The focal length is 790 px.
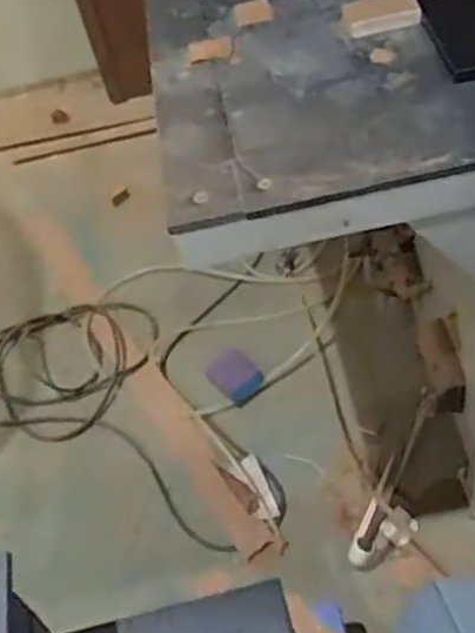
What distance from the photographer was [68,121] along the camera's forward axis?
79.75 inches

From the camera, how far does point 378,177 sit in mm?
598

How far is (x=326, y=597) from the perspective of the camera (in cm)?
117.7

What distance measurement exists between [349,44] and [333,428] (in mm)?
769

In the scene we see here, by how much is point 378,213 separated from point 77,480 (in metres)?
0.906

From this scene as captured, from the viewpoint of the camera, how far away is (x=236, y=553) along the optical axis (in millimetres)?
1237

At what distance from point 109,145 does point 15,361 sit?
64.2 cm

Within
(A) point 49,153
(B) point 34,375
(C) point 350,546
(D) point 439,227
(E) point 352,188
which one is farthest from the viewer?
(A) point 49,153

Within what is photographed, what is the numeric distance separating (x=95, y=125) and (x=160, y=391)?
89.2cm

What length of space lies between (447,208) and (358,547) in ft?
2.150

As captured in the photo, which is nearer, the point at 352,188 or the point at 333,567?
the point at 352,188

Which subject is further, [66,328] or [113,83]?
[113,83]

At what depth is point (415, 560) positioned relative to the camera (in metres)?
1.174

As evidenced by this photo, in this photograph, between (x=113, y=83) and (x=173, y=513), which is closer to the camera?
(x=173, y=513)

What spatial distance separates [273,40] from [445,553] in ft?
2.612

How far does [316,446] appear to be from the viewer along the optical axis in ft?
4.335

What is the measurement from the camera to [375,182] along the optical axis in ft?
1.963

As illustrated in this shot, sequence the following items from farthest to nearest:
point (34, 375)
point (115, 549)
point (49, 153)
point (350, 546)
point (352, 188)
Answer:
point (49, 153) → point (34, 375) → point (115, 549) → point (350, 546) → point (352, 188)

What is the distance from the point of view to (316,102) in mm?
681

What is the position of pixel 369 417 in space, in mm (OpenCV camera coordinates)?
(228, 172, 1364)

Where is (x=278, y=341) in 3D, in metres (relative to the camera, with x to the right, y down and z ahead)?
(0.075, 0.044, 1.454)

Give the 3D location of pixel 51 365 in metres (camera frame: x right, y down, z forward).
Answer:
(-0.353, 0.092, 1.513)

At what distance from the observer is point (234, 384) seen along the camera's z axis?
1.412m
